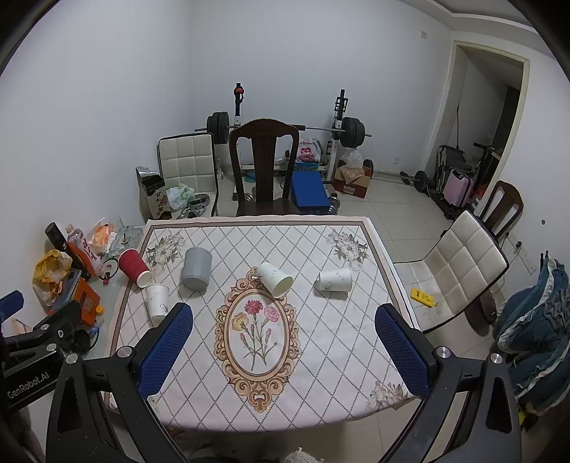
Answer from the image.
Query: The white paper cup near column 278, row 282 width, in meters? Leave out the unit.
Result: 0.06
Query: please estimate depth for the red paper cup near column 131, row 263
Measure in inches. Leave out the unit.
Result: 22
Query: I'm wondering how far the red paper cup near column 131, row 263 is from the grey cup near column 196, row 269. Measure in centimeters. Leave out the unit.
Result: 23
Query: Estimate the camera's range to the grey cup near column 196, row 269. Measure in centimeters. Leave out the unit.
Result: 56
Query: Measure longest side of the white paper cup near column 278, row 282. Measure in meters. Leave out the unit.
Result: 0.10
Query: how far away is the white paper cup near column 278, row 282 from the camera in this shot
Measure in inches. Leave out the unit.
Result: 22
